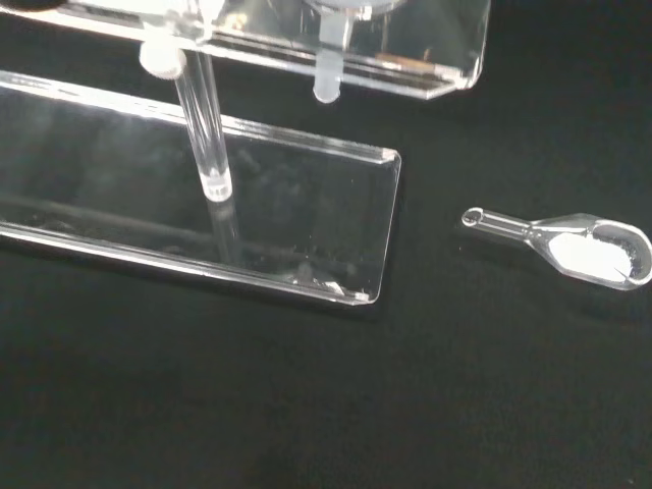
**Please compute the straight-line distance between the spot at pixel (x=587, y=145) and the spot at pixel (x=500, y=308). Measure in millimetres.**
123

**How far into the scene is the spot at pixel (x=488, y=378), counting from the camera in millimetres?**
325

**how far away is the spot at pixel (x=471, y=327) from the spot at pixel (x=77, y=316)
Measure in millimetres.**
205

